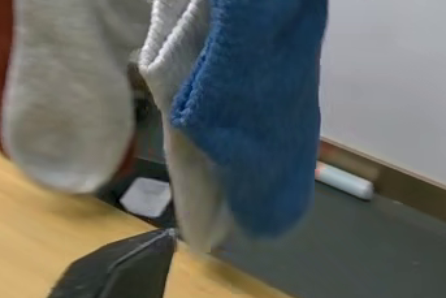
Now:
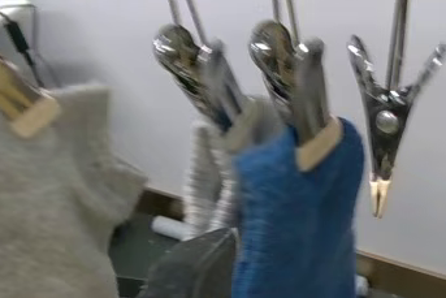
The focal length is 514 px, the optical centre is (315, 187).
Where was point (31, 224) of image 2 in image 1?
[60, 30]
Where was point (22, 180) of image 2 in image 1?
out of view
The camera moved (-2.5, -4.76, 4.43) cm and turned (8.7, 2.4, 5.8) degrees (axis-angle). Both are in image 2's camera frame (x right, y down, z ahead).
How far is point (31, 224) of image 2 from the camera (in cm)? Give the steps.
Same point in image 1: (60, 30)
Lens distortion: small
Without the rotation = (60, 30) rotated by (-8.7, -2.4, -5.8) degrees = (30, 137)
Parallax in y = 137 - 224 = -87 px
Pixels from centre = 137 - 187 = -50 px
Depth = (focal length * move down - pixels from centre * move ahead) / parallax = (514 * (-4.76) - (-50) * 4.43) / (-87) = (-2446.64 - (-221.5)) / (-87) = -2225.14 / (-87) = 25.6 cm
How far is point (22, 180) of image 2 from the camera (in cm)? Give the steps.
Same point in image 1: out of view, so can't triangulate
Depth by eye ~ 24.2 cm
